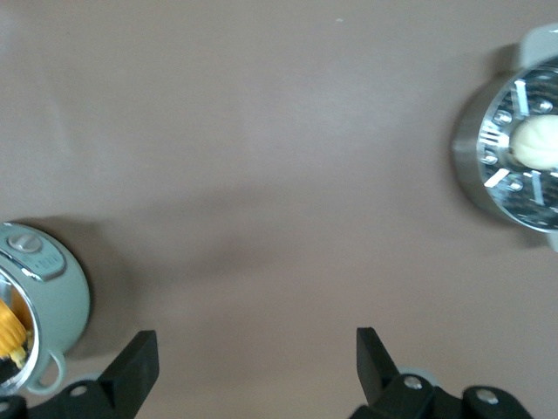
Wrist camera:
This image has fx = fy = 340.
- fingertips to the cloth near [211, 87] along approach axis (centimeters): No cloth in this image
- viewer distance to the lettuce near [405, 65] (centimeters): Not visible
